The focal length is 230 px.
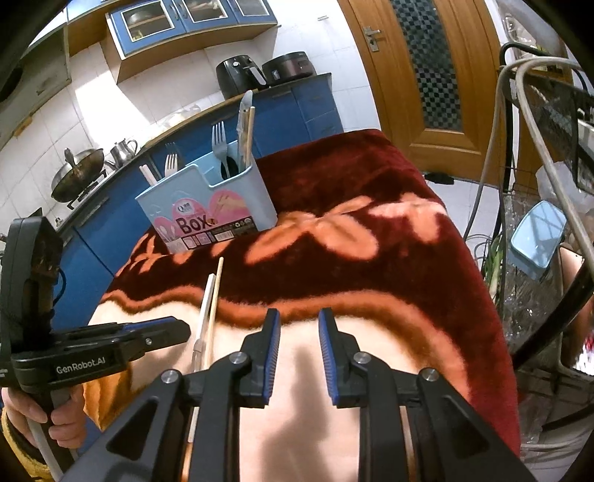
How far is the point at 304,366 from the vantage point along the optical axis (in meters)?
0.136

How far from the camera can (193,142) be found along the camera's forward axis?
2.460 feet

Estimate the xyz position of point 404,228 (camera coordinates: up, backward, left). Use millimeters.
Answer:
(27, -192, -98)

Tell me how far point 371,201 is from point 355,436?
245 millimetres

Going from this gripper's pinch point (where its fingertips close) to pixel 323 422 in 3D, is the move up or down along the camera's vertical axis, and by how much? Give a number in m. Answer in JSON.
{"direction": "down", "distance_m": 0.059}

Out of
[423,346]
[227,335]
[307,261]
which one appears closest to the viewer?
[423,346]

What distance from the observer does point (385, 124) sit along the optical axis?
1215 mm

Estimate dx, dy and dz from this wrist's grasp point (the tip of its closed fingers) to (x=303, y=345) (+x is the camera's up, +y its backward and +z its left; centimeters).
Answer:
(-2.4, -1.8, -0.3)

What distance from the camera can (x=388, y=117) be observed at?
116.3cm

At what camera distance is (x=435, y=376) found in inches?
2.50

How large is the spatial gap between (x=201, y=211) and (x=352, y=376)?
0.261 m

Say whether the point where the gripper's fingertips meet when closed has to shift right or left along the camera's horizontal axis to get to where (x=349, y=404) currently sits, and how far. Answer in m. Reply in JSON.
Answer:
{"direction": "right", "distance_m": 0.017}

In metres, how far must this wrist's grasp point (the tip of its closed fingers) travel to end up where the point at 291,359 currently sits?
0.035

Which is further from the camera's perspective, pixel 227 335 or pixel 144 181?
pixel 144 181

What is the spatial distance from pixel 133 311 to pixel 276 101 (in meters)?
1.142

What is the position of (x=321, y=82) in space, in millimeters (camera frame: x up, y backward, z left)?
(1129, -1145, -154)

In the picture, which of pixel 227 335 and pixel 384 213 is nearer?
pixel 227 335

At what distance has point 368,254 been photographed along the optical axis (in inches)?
7.33

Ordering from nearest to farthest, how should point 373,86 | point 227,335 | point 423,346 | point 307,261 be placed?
point 423,346, point 227,335, point 307,261, point 373,86

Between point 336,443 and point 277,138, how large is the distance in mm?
1203

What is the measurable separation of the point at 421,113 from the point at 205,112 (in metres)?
1.184

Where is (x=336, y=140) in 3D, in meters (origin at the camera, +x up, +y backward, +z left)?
(0.248, -0.434, -0.082)

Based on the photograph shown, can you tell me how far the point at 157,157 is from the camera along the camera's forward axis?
2.177 ft

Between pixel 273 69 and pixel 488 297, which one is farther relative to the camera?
pixel 273 69

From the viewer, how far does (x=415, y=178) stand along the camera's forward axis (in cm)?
25.2

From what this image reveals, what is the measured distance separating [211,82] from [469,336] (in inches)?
66.80

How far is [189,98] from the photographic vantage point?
103.7 centimetres
